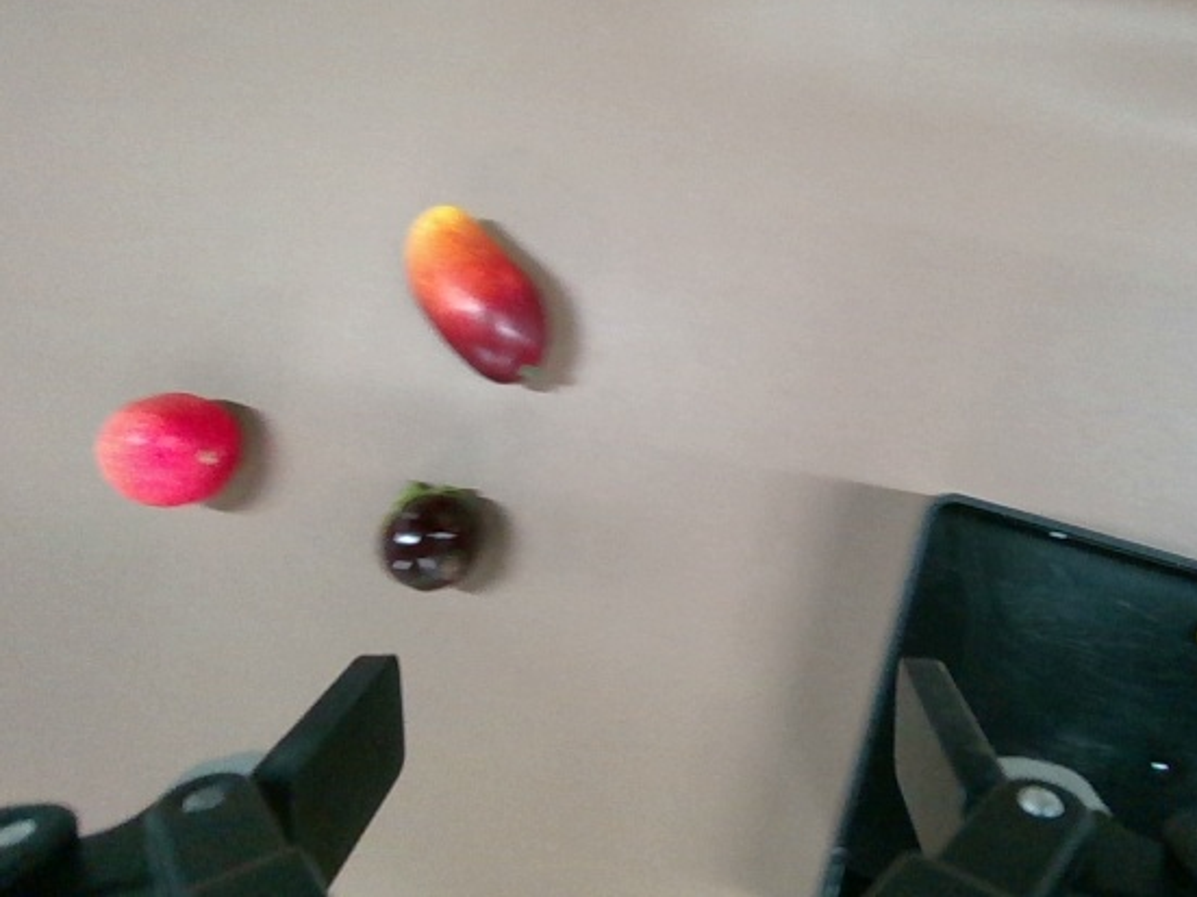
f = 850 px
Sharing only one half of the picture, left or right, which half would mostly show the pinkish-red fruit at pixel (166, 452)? left
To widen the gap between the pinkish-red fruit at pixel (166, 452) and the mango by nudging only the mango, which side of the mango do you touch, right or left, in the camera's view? left
